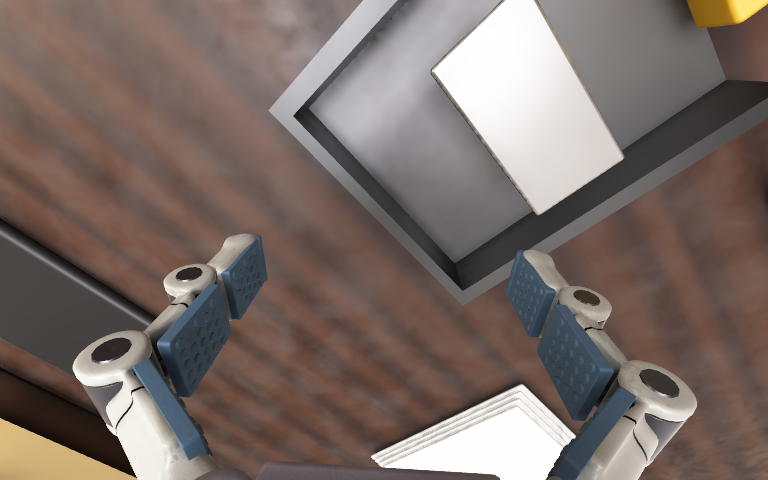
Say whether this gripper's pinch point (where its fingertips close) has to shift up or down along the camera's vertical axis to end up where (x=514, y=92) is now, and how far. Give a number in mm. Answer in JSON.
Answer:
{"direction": "up", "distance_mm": 79}

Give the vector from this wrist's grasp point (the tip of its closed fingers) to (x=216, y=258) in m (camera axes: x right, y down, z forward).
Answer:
(-0.063, -0.003, -0.023)

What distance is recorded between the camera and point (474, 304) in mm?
297

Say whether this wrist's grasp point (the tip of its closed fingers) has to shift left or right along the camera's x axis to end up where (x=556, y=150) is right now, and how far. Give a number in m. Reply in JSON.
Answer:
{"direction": "right", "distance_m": 0.085}

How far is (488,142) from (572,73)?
1.77 inches

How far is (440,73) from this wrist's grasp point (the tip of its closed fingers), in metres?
0.090

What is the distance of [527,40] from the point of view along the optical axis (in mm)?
140

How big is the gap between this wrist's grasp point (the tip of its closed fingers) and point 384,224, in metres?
0.073

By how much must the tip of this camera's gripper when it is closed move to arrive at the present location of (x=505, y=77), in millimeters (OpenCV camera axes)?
(54, -85, 7)

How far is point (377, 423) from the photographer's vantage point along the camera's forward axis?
39.0cm

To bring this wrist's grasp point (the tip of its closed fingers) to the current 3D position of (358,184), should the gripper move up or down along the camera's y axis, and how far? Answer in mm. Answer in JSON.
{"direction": "up", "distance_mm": 44}

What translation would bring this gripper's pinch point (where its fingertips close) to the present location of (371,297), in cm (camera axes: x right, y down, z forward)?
(-1.3, 4.3, 15.7)

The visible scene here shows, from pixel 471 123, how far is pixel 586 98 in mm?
53

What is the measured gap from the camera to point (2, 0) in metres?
0.196

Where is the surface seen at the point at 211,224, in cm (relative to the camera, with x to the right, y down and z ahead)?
(-14.3, -1.3, 26.5)

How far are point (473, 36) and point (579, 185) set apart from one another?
0.306 feet

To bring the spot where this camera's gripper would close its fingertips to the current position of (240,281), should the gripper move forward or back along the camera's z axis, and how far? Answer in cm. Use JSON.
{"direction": "back", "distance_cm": 2.1}

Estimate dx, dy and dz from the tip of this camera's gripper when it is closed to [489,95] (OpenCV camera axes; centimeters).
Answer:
(4.8, -7.8, 1.1)

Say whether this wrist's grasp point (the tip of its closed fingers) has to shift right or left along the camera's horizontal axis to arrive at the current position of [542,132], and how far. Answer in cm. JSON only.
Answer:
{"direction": "right", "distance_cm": 7.6}

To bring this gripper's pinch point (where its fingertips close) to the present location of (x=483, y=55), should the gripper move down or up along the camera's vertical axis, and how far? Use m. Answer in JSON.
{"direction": "up", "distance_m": 0.092}
